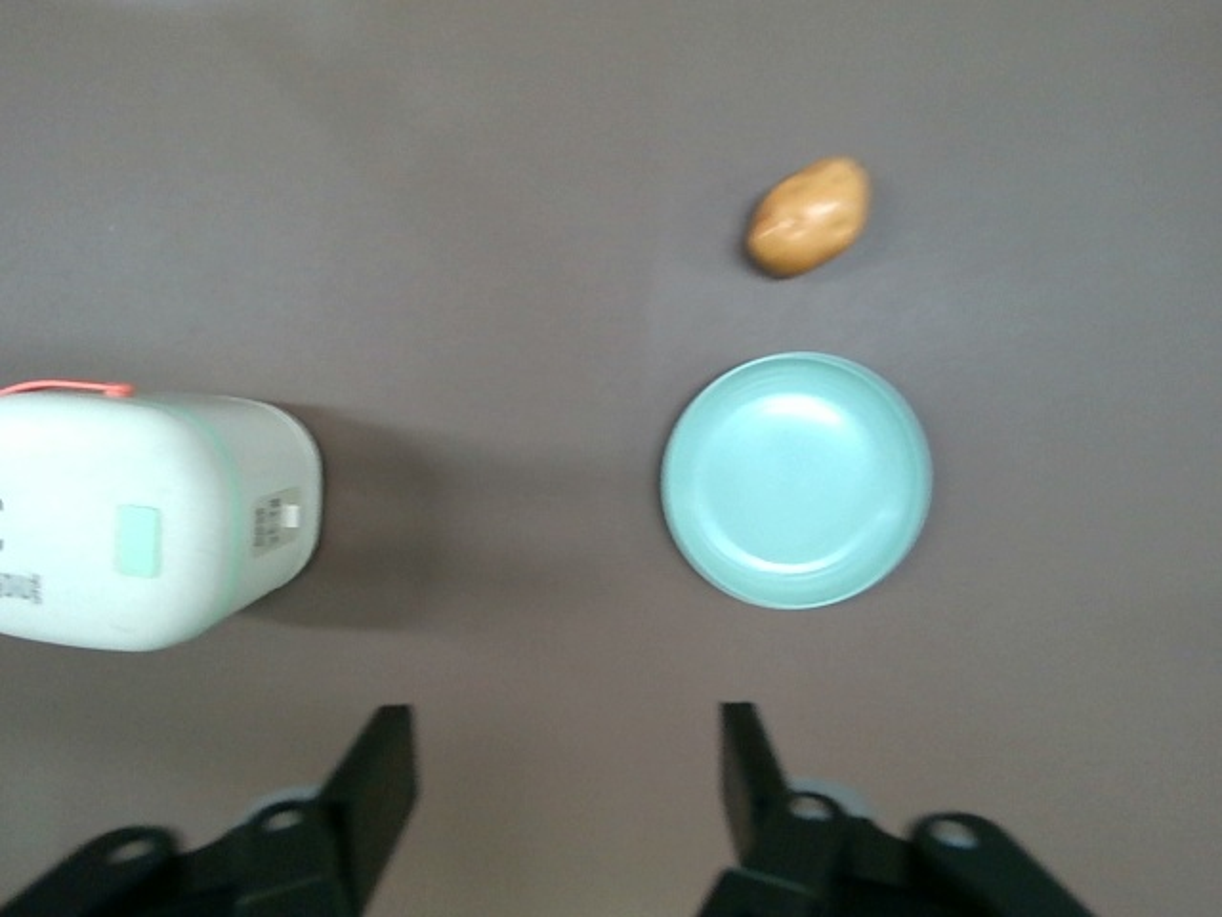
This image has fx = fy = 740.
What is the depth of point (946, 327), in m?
0.562
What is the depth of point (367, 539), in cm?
62.2
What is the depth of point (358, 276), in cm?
59.8
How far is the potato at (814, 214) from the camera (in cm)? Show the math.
Physical size ≈ 9.4 cm
Opposite edges: (748, 252), (868, 184)
Apparent size = sqrt((868 - 748)^2 + (252 - 184)^2) = 138 px
Depth = focal length * physical size / apparent size = 740 * 9.4 / 138 = 50.4 cm
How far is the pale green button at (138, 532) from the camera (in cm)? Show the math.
Physical size ≈ 4.3 cm
Opposite edges: (138, 507), (138, 575)
Apparent size = 575 - 507 = 68 px
Depth = focal length * physical size / apparent size = 740 * 4.3 / 68 = 46.8 cm
